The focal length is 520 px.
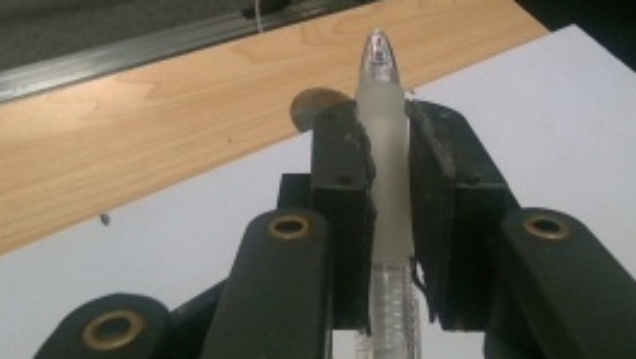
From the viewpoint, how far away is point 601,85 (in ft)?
1.275

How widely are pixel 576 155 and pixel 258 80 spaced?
21.5 centimetres

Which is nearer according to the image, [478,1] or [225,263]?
[225,263]

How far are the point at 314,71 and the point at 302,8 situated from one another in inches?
45.97

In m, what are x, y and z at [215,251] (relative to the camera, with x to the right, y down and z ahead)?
(-0.047, 0.033, 0.248)

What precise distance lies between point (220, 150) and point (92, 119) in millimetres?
74

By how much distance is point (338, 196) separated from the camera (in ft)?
0.269

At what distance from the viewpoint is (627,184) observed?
13.13 inches

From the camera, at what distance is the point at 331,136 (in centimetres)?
9.8

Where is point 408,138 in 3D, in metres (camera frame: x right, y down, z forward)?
(0.018, -0.008, 0.103)

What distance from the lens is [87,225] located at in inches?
9.48

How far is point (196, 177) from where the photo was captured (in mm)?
268

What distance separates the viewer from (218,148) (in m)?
0.306

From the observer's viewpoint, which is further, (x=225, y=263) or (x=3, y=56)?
(x=3, y=56)

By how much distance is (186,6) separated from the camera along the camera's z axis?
136.2cm

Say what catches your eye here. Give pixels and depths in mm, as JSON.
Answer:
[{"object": "pen", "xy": [386, 177], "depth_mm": 98}]

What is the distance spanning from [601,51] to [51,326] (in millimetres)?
424

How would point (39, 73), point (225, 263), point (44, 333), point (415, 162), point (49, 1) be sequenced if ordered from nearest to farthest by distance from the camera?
point (415, 162)
point (44, 333)
point (225, 263)
point (39, 73)
point (49, 1)
